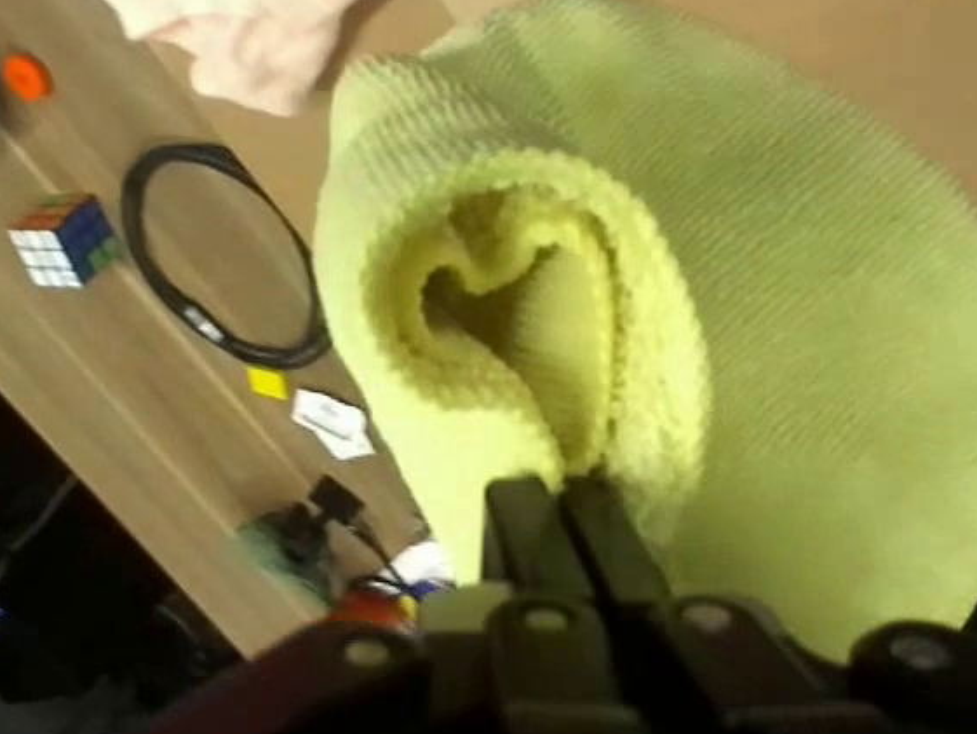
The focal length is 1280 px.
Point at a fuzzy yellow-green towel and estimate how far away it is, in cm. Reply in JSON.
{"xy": [669, 290], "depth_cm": 15.5}
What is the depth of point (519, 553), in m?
0.146
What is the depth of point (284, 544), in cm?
123.2
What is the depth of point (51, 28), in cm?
99.7
